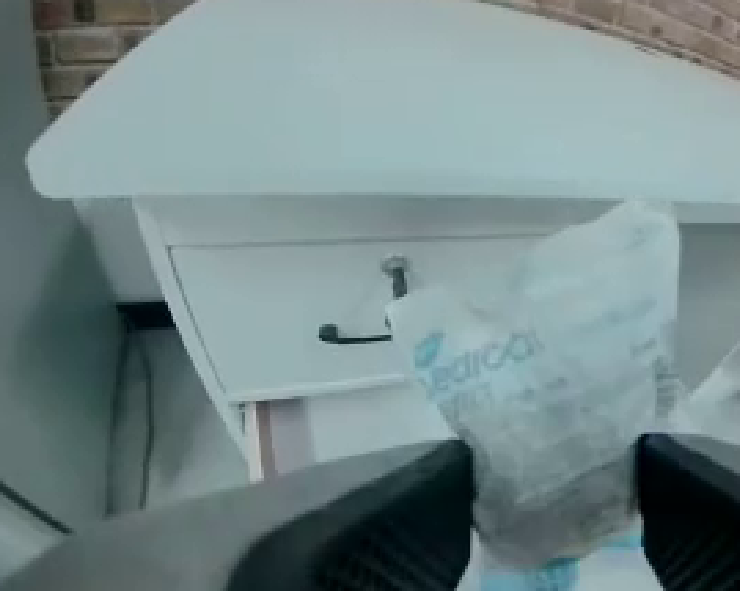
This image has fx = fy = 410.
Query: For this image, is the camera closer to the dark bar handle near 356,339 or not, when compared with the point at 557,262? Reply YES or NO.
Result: NO
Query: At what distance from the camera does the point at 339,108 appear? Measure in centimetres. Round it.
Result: around 24 centimetres
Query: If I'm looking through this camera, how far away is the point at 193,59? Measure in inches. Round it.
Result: around 11 inches
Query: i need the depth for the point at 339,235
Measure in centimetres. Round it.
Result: around 30 centimetres
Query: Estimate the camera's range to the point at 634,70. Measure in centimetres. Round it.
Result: around 46 centimetres
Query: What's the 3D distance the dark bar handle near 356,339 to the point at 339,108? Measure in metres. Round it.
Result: around 0.19 metres
